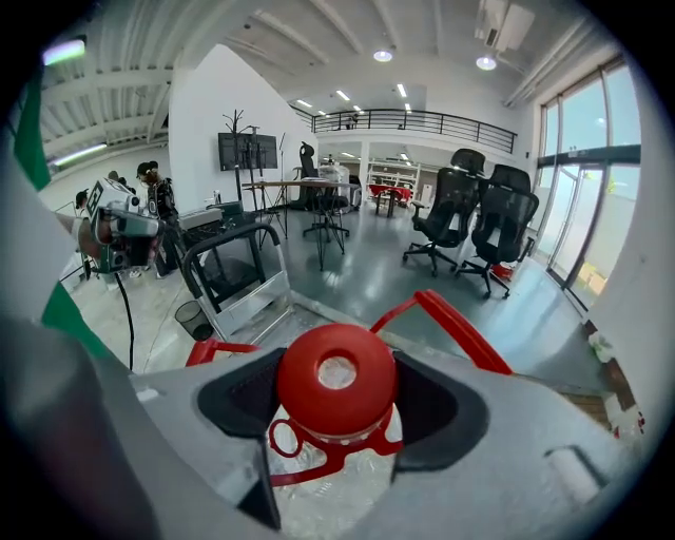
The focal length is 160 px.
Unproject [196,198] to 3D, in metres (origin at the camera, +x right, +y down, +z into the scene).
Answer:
(-2.368, -1.241, 2.027)

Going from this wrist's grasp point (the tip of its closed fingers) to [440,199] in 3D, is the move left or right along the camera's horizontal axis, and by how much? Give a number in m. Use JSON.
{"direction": "right", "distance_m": 0.911}

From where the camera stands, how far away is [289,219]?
9.784 feet

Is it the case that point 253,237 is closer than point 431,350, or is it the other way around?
point 431,350

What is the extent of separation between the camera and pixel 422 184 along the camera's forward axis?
5729 mm

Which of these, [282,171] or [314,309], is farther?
[282,171]

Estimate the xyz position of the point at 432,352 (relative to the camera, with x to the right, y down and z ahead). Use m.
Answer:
(0.564, 0.475, 0.803)

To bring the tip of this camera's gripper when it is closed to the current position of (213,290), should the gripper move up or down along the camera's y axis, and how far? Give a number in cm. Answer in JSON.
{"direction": "down", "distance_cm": 8.4}

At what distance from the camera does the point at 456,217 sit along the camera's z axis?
1214 mm

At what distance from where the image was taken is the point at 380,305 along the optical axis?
1104 millimetres

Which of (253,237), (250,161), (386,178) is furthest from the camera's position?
(386,178)

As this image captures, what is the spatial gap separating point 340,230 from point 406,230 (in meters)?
1.41

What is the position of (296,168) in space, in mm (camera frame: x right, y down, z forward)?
(-989, -2548, 3433)

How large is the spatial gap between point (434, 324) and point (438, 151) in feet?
21.29

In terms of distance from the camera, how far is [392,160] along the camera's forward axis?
549.3 cm

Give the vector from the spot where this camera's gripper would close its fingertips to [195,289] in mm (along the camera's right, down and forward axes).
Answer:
(-557, 15, 405)

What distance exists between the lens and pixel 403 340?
879mm

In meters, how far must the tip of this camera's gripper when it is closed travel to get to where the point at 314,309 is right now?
1.07

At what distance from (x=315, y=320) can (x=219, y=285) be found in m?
0.81

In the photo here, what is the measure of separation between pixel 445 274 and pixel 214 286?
2.17 meters

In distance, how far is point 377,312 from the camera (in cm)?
104.5

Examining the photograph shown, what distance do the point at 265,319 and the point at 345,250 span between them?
113.1 cm

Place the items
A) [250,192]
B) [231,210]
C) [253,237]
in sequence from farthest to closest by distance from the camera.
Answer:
1. [250,192]
2. [253,237]
3. [231,210]

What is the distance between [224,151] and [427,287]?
3621 millimetres

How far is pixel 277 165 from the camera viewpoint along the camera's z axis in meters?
3.00

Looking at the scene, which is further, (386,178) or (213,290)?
(386,178)

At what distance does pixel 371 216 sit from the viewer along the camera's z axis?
354.3 centimetres
